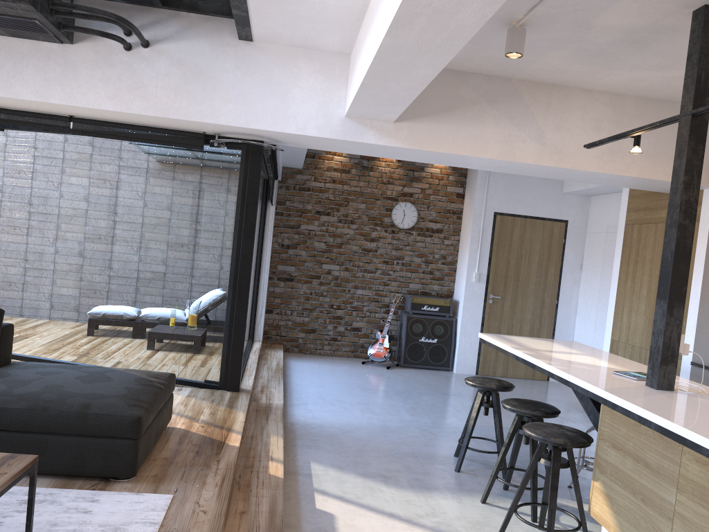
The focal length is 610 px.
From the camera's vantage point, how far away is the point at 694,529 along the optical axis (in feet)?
7.52

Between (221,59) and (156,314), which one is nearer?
(221,59)

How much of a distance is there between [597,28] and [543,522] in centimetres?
282

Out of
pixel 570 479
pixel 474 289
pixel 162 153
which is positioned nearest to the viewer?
pixel 570 479

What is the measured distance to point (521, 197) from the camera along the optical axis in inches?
312

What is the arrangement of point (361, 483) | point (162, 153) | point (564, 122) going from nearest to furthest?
point (361, 483)
point (564, 122)
point (162, 153)

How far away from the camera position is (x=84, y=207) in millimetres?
5256

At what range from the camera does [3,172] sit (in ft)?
17.7

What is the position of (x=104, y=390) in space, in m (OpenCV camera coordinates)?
(-1.33, 0.61, 3.26)

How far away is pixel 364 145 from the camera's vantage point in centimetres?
467

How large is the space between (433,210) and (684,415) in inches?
231

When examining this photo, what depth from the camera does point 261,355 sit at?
7.23m

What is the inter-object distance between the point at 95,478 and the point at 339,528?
126 cm

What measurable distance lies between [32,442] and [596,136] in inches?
169

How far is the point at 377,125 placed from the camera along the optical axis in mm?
4531

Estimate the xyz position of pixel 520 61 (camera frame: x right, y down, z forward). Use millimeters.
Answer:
(1141, -1473, 4224)

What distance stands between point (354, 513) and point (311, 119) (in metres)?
2.70

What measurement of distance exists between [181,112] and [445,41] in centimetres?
232

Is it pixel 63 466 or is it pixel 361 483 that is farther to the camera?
pixel 361 483

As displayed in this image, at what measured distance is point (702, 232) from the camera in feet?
16.5

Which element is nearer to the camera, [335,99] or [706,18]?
[706,18]

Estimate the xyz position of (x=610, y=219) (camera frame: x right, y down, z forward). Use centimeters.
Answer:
(312, -69, 749)

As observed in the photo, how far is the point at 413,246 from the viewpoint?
827cm
